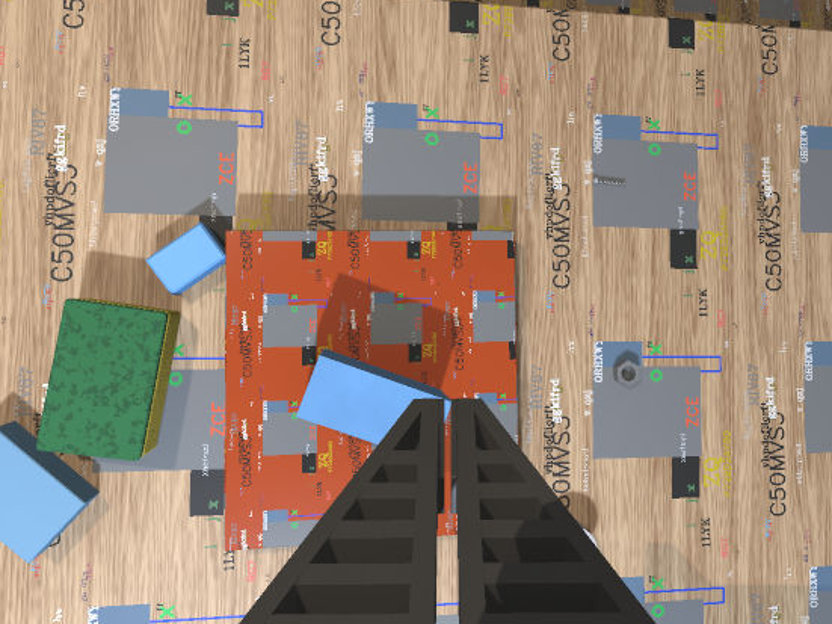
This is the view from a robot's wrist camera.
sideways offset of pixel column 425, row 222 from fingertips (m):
0.017 left
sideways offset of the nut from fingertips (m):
0.129 right
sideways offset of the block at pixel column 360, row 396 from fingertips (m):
0.049 left
